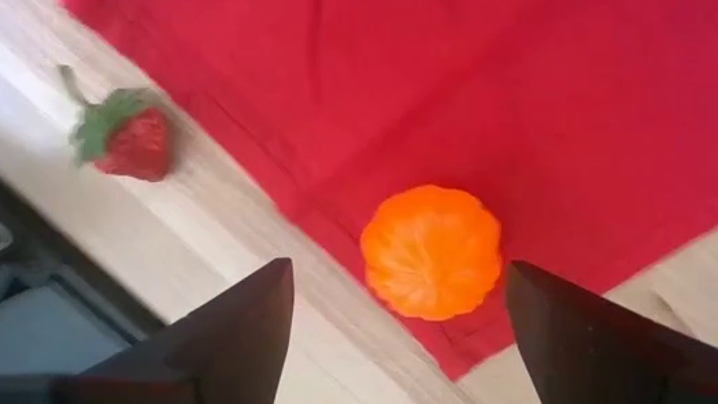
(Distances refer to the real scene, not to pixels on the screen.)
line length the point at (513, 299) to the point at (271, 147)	124 millimetres
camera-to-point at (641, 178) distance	163 millimetres
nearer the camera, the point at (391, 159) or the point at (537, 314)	the point at (537, 314)
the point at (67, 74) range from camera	199 millimetres
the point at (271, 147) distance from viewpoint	188 millimetres
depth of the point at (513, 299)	97 millimetres
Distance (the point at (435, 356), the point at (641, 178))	115 millimetres
